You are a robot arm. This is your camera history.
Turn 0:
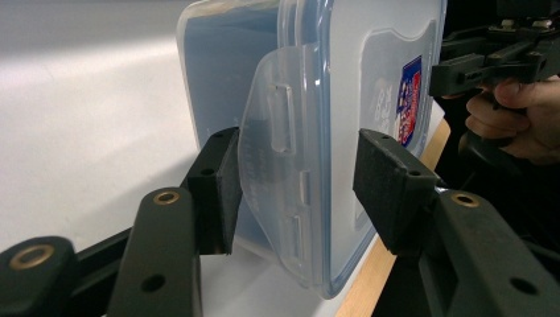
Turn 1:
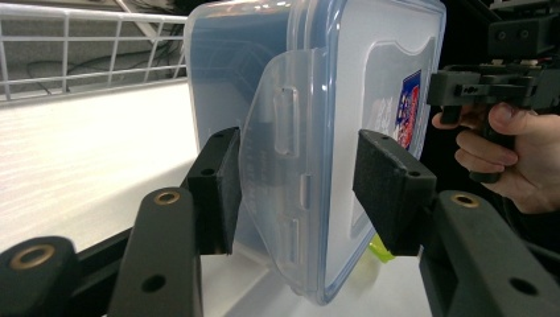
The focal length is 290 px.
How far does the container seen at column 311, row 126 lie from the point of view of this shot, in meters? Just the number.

0.108

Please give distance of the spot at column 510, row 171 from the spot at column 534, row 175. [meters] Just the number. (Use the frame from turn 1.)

0.018

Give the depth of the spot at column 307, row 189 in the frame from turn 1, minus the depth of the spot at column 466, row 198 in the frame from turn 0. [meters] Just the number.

0.046

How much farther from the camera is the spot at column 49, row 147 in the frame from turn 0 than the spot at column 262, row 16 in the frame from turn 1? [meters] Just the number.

0.025

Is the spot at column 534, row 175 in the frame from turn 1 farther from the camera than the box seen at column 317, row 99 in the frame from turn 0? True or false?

true

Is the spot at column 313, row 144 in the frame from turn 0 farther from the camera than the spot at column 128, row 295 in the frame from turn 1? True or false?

true

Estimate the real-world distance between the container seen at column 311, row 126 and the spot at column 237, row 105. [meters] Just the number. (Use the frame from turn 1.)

0.047

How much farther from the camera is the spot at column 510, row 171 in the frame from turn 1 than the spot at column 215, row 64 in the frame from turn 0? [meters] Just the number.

0.150

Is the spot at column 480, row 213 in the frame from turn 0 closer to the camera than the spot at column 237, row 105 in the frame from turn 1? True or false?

true

